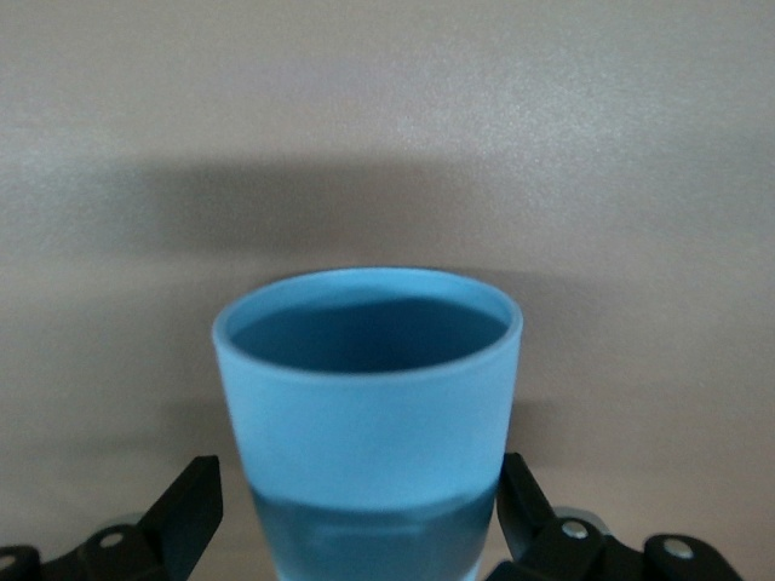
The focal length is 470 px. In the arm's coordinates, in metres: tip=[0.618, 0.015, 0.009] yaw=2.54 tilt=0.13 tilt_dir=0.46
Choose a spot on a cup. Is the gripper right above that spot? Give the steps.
Cup: at (415, 448)
Spot straight below the gripper: (360, 459)
Gap right in the image ≈ 0.020 m
Gap up in the image ≈ 0.040 m
Image right, in the arm's axes = (cos(yaw), sin(yaw)) = (cos(2.54), sin(2.54)) = (-0.824, 0.566)
Image up, in the arm's axes = (-sin(yaw), cos(yaw)) = (-0.566, -0.824)
Move = gap right × image right + gap up × image up = 0.020 × (-0.824, 0.566) + 0.040 × (-0.566, -0.824) = (-0.039, -0.022) m
Target = tip + move = (0.618, 0.015) + (-0.039, -0.022) = (0.579, -0.007) m
Distance to move = √((-0.039)² + (-0.022)²) = 0.045 m
Lined up (within 0.02 m)? 0.045 ≥ 0.02, so no
